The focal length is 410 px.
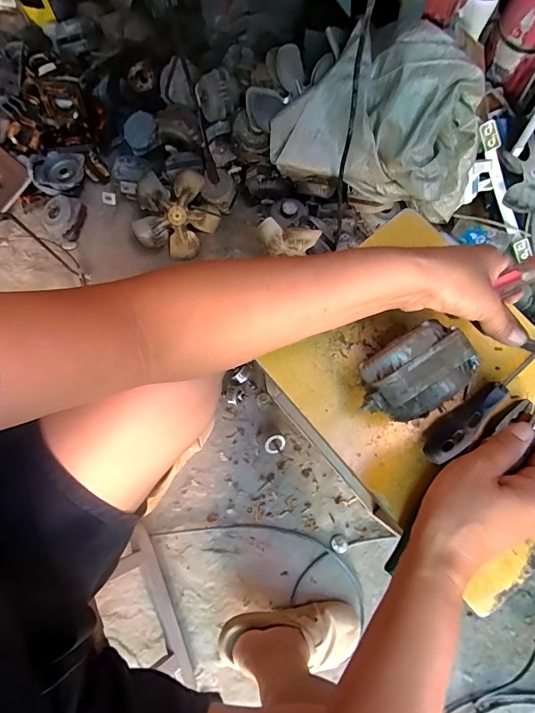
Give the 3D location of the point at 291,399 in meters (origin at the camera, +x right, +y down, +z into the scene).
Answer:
(0.024, 0.043, 0.409)

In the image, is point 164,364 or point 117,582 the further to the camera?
point 117,582

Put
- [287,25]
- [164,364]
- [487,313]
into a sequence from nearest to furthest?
[164,364] → [487,313] → [287,25]

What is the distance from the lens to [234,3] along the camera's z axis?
3.011ft

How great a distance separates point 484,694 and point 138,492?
74.0 centimetres

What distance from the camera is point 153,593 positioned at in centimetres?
74.8

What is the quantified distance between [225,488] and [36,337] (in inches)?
25.09

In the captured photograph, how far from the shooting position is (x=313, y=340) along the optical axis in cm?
41.5

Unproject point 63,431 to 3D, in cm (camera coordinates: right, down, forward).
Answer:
(-16.8, 6.2, 33.9)

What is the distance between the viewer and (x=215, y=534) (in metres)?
0.77

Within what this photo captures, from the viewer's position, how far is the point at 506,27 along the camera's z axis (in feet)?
2.67

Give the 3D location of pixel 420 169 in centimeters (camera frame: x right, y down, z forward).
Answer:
(25.8, -31.5, 69.5)

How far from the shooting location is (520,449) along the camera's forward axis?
294 mm

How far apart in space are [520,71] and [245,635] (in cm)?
121.3

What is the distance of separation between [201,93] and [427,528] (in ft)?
2.79

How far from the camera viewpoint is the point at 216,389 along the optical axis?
1.258 feet

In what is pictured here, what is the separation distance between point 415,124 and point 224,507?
739mm

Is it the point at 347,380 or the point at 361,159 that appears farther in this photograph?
the point at 361,159

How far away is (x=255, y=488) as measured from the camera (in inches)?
31.10

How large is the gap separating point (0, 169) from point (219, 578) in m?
1.00

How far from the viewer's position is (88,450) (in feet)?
1.15

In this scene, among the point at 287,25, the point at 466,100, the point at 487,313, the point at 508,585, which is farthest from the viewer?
the point at 287,25

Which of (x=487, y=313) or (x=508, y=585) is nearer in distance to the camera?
(x=487, y=313)
